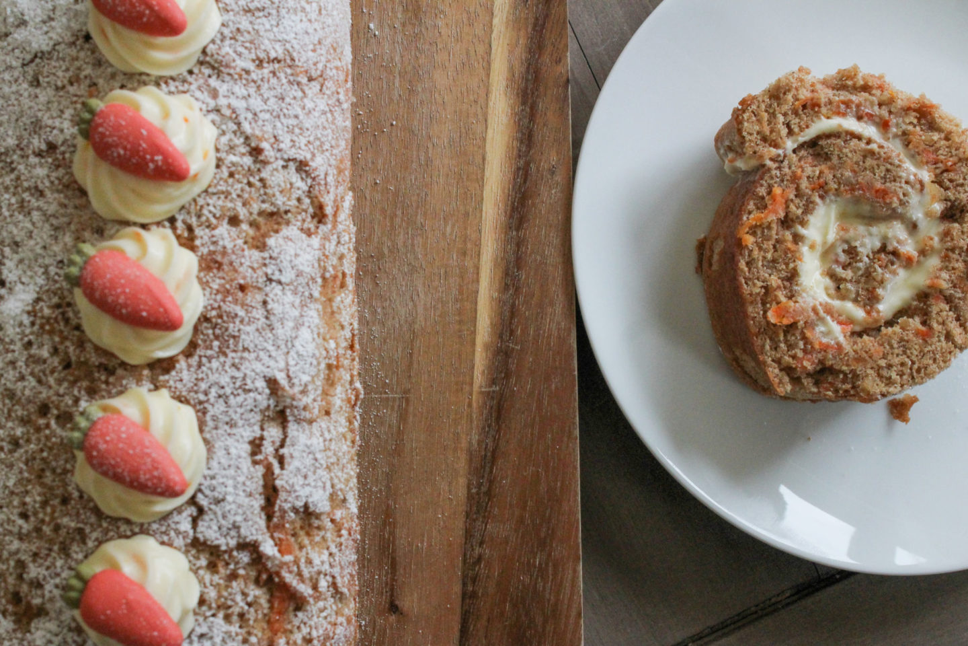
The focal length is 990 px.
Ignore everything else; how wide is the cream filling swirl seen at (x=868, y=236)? About 3.9 cm
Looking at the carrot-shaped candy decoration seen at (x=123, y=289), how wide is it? About 1.3 cm
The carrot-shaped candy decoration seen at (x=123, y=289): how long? About 2.8 cm
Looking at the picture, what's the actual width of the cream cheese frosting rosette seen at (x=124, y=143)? About 3.3 cm
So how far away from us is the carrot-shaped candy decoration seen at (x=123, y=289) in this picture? About 21.5 cm
